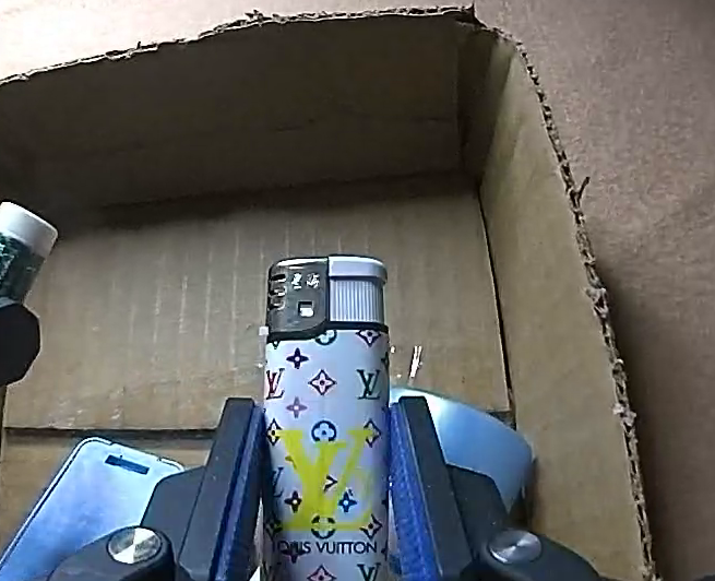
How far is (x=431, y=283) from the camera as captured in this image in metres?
0.193

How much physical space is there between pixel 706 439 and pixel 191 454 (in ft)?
0.473

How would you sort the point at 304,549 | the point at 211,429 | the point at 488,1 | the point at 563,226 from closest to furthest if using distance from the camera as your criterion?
the point at 304,549, the point at 563,226, the point at 211,429, the point at 488,1

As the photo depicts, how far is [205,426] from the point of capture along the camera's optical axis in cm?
18.2

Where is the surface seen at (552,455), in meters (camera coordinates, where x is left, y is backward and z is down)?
(-0.046, -0.150, 0.039)

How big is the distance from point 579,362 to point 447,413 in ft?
0.105

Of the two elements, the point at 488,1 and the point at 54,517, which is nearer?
the point at 54,517

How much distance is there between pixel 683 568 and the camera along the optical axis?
154 millimetres

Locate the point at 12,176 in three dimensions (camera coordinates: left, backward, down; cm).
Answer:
(11.3, -19.7, -3.6)

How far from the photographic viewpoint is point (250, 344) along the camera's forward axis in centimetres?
19.1

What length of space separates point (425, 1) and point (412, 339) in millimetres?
146

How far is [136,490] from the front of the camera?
0.538 ft

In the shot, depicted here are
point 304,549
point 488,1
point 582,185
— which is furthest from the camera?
point 488,1

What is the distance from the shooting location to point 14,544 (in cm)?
15.0

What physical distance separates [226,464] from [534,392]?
0.092m

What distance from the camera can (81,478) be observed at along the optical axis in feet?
0.546

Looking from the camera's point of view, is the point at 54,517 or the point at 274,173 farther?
the point at 274,173

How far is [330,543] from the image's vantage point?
0.339 ft

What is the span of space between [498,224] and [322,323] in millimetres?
89

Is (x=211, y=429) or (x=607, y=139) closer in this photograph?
(x=211, y=429)

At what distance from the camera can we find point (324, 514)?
0.105 m

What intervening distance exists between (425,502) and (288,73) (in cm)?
12.7

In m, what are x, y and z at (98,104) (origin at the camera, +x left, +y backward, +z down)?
(0.075, -0.180, -0.054)
